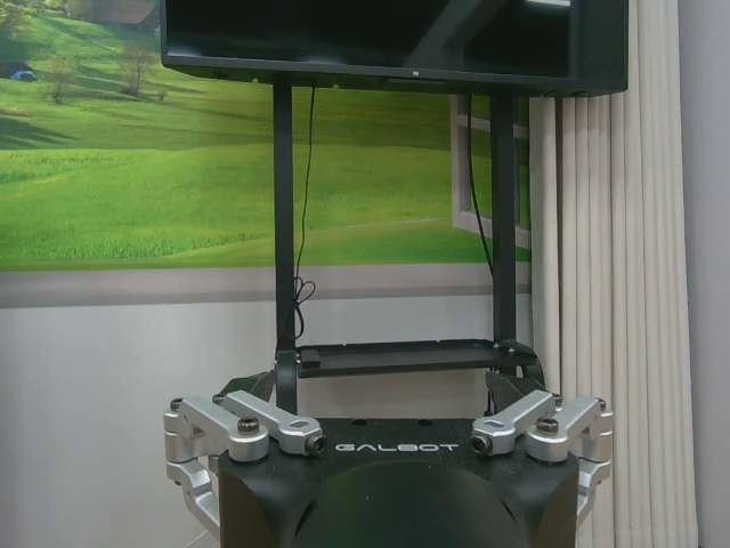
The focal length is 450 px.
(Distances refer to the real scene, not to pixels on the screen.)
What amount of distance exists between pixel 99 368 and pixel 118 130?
1.843ft

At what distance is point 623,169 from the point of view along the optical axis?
1.050 meters

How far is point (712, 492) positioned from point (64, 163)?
1713mm

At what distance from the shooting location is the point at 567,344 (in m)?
1.041

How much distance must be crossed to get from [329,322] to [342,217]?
0.263 meters

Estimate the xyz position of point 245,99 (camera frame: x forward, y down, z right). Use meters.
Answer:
(1.077, -0.427, -0.279)

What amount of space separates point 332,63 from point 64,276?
77.9cm

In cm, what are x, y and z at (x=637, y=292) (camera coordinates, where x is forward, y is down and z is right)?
(105.4, 4.0, 65.6)

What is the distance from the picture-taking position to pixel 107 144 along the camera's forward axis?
3.409ft

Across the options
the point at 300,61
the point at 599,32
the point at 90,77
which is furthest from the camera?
the point at 90,77

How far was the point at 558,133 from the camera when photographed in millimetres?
1060

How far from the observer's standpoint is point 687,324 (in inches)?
42.01

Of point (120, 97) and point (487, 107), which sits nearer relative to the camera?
point (120, 97)

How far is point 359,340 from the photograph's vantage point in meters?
1.123

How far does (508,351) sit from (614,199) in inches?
17.74

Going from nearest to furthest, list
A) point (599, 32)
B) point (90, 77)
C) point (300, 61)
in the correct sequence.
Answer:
1. point (300, 61)
2. point (599, 32)
3. point (90, 77)

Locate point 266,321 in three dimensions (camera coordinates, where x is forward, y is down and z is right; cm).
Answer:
(109.2, 11.0, -23.1)

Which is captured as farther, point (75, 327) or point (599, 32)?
point (75, 327)

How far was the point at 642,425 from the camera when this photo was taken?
1.056 m

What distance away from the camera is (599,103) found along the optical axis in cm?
104.2

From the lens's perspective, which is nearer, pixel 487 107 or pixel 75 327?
pixel 75 327

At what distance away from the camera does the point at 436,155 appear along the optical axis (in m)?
1.137

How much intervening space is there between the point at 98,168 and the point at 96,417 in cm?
58.8
